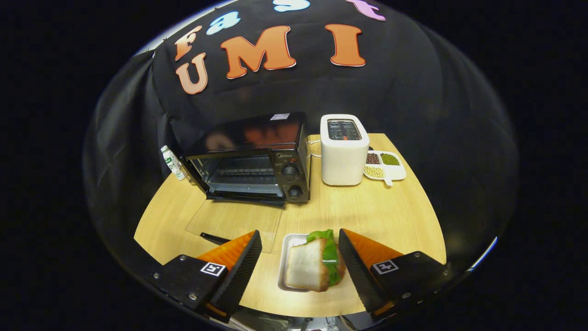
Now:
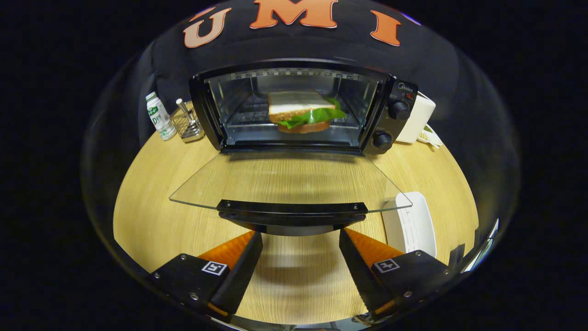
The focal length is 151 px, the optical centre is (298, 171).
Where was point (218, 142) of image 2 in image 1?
[204, 191]
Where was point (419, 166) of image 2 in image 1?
[351, 207]
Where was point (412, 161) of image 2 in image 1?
[344, 203]
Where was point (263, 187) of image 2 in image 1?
[226, 218]
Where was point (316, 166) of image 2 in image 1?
[257, 207]
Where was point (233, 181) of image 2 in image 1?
[213, 213]
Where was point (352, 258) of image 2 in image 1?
on the gripper
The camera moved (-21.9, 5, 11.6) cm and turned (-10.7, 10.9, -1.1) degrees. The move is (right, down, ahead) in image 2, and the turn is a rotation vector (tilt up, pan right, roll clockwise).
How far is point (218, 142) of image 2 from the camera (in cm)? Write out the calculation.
Same point in image 1: (204, 191)
Lens distortion: too large to triangulate
Depth ≈ 22.1 cm
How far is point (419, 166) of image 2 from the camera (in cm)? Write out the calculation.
Same point in image 1: (351, 207)
Lens distortion: too large to triangulate
Depth ≈ 26.7 cm
